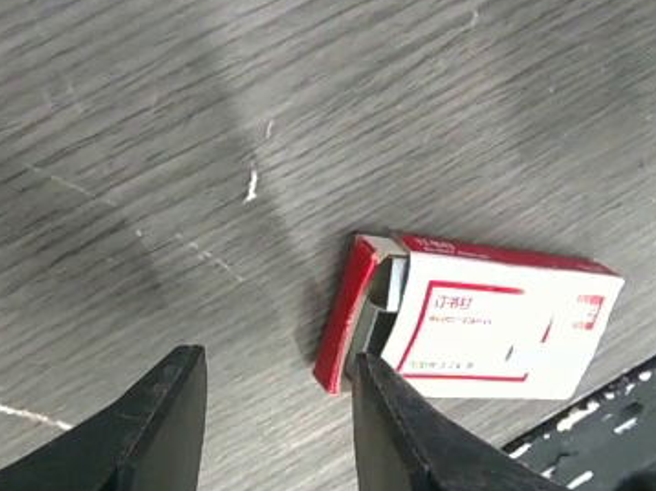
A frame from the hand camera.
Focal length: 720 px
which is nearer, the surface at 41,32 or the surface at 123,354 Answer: the surface at 41,32
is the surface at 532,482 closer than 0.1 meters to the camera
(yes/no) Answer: yes
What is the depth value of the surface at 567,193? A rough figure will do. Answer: approx. 0.19 meters
